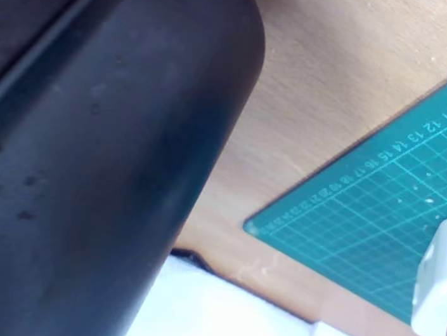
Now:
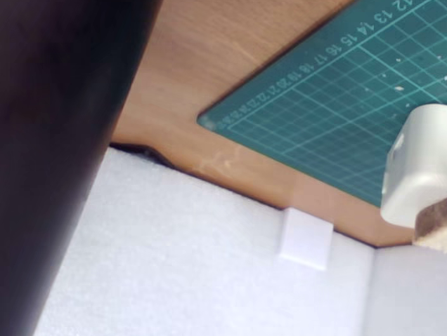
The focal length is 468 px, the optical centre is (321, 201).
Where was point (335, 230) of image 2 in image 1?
out of view
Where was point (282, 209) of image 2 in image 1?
[312, 322]
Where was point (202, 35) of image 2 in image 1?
[259, 149]
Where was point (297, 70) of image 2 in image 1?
[338, 181]
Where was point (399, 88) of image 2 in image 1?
[429, 201]
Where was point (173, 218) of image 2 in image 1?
[206, 322]
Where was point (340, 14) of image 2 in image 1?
[378, 134]
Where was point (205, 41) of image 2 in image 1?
[261, 154]
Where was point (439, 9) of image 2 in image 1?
out of view
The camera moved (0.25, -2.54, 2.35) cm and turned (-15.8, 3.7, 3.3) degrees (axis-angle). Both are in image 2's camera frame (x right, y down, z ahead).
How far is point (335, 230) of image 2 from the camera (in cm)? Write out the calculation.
In image 1: out of view, so can't triangulate
Estimated depth ≈ 71.7 cm
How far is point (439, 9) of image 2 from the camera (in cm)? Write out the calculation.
In image 1: out of view, so can't triangulate
Estimated depth ≈ 26.1 cm
